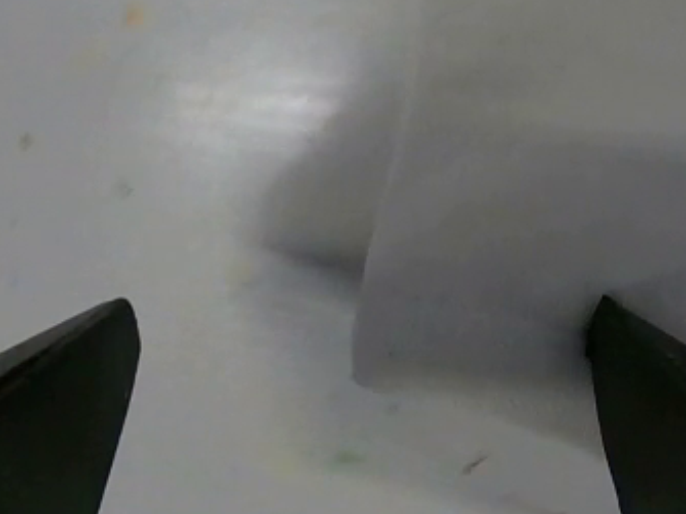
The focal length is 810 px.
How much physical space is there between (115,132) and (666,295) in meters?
0.12

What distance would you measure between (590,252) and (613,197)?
0.01 meters

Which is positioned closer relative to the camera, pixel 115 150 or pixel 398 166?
pixel 398 166

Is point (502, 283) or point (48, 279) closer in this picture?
point (502, 283)

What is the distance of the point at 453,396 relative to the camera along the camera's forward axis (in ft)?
0.56

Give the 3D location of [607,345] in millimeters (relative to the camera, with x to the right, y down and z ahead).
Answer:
(46, 15, 140)

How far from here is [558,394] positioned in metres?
0.16

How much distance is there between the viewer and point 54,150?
0.600 ft

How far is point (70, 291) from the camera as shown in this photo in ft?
0.66

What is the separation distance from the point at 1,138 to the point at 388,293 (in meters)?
0.10

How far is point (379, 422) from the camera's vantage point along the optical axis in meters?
0.18

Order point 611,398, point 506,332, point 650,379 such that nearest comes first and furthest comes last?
point 650,379 → point 611,398 → point 506,332

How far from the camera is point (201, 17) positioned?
15.4 centimetres

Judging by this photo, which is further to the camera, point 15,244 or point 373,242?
point 15,244

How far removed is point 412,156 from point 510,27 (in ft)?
0.10

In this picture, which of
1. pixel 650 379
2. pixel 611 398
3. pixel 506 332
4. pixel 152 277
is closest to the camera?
pixel 650 379

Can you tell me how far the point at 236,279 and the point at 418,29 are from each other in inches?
2.74

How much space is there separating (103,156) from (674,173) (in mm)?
118

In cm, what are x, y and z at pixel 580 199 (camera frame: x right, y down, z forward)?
(4.2, -1.0, 14.1)

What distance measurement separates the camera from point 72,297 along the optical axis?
0.20 m

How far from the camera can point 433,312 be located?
0.16 meters

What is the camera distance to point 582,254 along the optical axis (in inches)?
5.73

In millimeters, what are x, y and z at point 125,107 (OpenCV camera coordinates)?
(-45, -31, 170)
